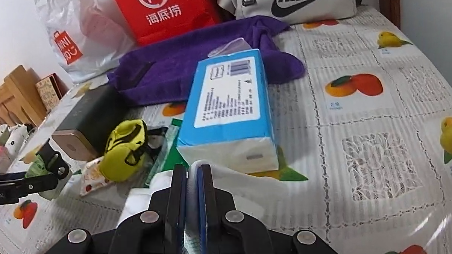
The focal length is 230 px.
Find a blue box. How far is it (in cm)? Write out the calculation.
Position in the image: (227, 123)
Edges: (183, 120), (269, 108)
Size in pixels = sqrt((269 - 183)**2 + (120 - 108)**2) = 87 px
Real size ~ 8.7 cm
Depth = focal length * real size / size in pixels = 230 * 8.7 / 87 = 23.0 cm
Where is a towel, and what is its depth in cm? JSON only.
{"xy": [152, 74], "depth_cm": 49.1}
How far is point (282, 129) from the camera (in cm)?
25.3
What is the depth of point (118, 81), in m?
0.474
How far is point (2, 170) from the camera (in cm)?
87.6
